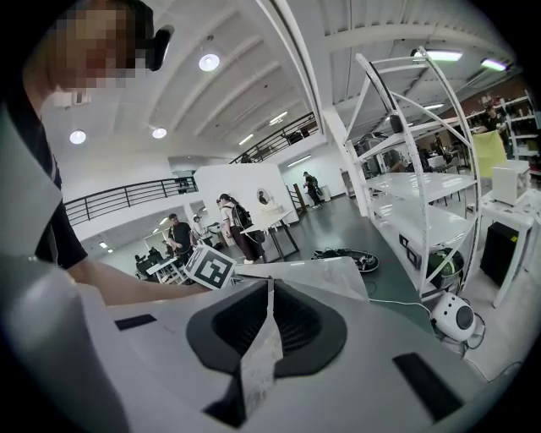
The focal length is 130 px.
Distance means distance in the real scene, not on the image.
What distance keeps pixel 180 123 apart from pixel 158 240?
6.781 meters

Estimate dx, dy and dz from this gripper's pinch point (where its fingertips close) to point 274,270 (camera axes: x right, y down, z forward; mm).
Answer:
(19, 191, 452)

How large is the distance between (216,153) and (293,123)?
468.3cm

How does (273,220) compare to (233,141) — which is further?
(233,141)

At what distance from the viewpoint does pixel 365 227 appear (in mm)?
1896

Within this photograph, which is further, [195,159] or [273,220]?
[195,159]

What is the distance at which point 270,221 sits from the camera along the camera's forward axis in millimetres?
1828

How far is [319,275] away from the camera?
40.3 cm

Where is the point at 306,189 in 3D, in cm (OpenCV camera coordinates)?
(153.1, -118.8, 543.0)

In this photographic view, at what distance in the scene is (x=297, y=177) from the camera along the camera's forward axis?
5.746 m

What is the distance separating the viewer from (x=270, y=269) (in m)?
0.582

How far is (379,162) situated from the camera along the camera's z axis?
17.715ft

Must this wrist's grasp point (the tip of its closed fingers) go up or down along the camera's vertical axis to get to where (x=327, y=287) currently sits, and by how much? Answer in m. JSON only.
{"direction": "down", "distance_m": 0.156}

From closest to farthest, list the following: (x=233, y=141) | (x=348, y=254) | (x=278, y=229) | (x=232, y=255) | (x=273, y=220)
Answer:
(x=348, y=254) → (x=273, y=220) → (x=232, y=255) → (x=278, y=229) → (x=233, y=141)

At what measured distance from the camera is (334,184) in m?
5.312

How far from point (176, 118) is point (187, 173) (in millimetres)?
2654

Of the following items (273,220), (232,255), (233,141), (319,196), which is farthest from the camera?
(233,141)

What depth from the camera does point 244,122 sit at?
20.735ft

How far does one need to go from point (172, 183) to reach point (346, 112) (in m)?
6.523

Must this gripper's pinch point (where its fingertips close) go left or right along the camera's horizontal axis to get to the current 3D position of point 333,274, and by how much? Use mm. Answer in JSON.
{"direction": "right", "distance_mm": 210}

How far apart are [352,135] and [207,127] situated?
22.677ft

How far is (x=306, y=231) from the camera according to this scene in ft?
9.724

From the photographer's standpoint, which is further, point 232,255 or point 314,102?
point 232,255

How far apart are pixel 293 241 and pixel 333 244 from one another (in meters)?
0.652

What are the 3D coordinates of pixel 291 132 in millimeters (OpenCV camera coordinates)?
(853, -3675, 4924)

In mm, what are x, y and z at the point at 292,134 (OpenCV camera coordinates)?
(854, -3456, 4744)

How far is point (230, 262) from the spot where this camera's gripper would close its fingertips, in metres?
0.138
